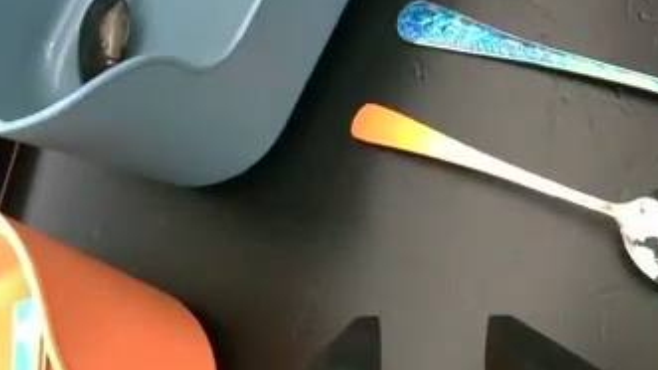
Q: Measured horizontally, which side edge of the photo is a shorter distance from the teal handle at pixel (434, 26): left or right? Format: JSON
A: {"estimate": "right"}
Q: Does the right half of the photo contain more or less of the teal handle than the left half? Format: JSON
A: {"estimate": "more"}
